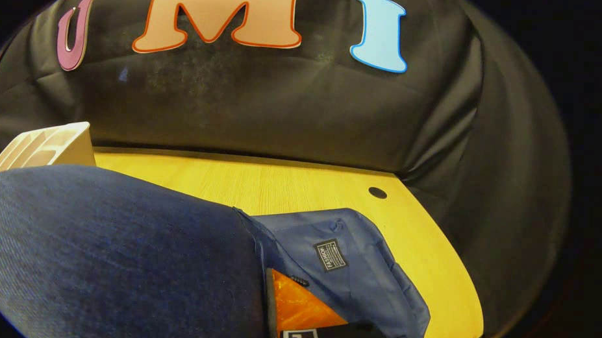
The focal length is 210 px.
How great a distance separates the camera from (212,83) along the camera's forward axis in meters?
0.386

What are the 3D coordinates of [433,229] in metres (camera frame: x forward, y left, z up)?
(0.435, -0.347, -0.158)

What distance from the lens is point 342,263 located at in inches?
10.00

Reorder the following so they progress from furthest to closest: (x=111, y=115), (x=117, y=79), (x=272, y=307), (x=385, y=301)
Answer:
(x=111, y=115)
(x=117, y=79)
(x=385, y=301)
(x=272, y=307)

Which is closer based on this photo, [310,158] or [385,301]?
[385,301]

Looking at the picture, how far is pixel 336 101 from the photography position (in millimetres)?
485

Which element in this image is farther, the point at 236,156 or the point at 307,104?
the point at 236,156

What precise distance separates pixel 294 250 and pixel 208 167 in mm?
318

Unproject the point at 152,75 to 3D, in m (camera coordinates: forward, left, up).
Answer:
(0.328, 0.306, 0.246)

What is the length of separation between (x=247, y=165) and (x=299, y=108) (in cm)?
20.3

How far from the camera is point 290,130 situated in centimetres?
50.2

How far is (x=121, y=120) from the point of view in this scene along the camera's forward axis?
0.365 meters

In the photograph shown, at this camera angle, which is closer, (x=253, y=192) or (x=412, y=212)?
(x=253, y=192)

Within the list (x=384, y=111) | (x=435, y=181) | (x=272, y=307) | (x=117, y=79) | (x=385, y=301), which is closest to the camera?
(x=272, y=307)

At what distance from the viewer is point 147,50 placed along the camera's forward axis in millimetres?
279

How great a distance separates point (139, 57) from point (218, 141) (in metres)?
0.312

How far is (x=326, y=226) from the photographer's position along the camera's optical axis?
0.311 metres

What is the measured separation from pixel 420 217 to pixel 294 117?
43.1 centimetres

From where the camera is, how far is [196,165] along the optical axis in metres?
0.456

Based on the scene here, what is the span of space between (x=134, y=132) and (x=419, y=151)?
0.849 metres

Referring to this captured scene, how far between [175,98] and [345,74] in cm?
39.7

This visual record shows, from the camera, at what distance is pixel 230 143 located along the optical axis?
1.589ft

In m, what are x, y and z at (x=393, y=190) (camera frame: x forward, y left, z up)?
(0.579, -0.277, -0.065)
